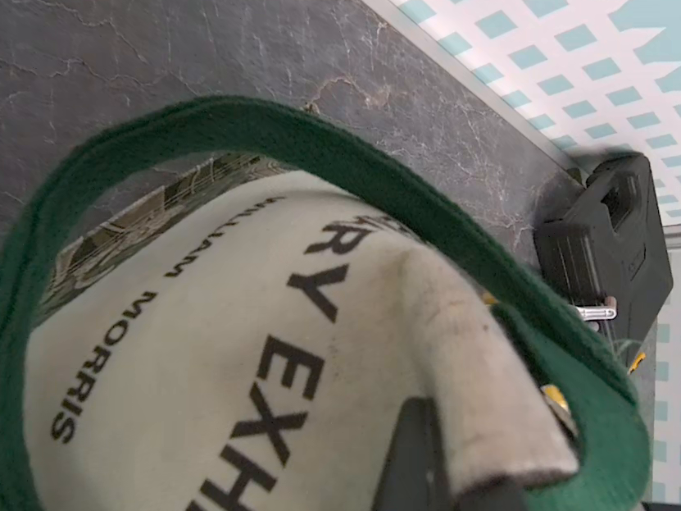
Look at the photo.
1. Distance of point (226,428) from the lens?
About 10.3 cm.
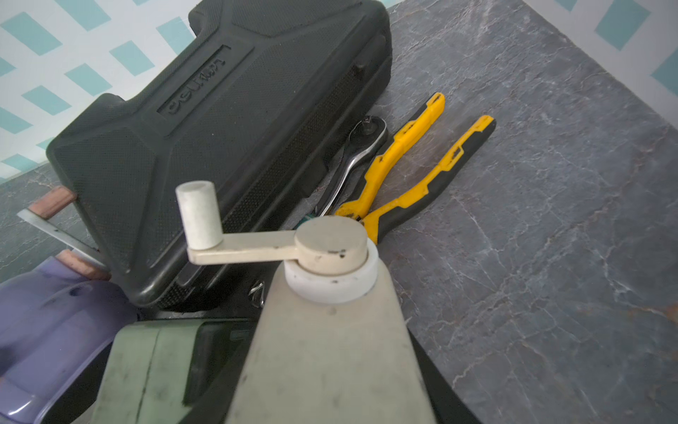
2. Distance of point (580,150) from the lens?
About 15.4 cm.
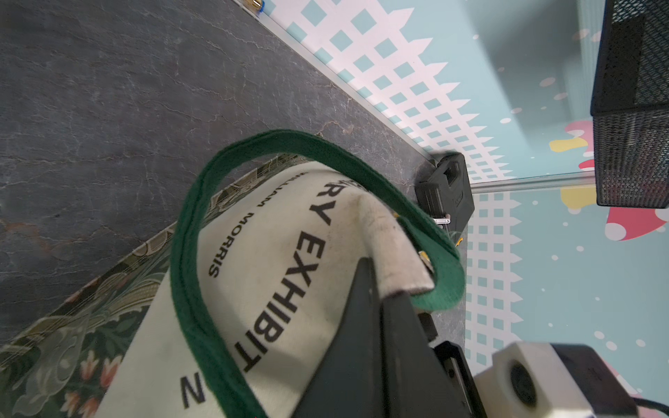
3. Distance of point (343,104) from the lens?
About 44.1 cm.
